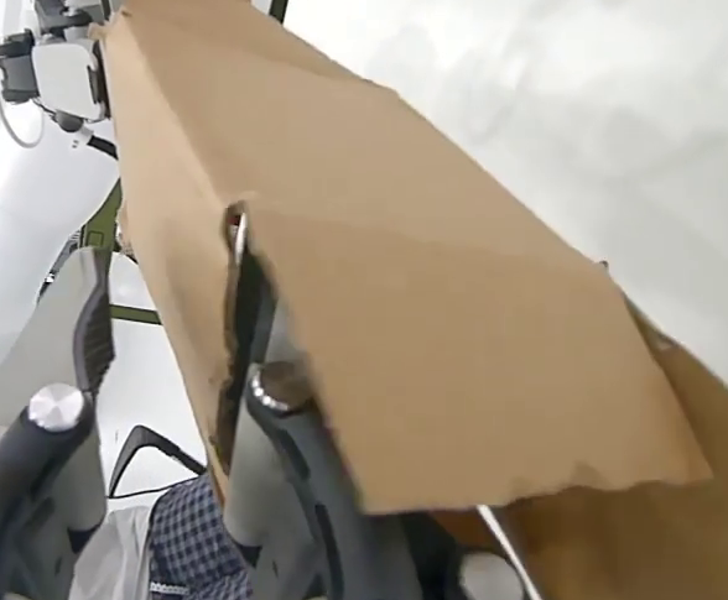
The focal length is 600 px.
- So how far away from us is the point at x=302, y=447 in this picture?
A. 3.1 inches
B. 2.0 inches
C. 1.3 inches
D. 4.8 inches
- A. 3.1 inches
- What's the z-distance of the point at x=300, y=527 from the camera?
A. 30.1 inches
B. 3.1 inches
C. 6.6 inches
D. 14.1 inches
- B. 3.1 inches
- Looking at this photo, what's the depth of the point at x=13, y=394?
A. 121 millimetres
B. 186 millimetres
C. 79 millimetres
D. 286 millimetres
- C. 79 millimetres
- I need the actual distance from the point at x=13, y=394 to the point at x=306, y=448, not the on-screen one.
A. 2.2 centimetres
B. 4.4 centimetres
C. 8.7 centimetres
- B. 4.4 centimetres
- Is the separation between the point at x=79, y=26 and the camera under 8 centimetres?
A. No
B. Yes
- A. No
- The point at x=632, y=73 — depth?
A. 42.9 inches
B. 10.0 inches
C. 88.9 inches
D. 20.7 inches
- B. 10.0 inches
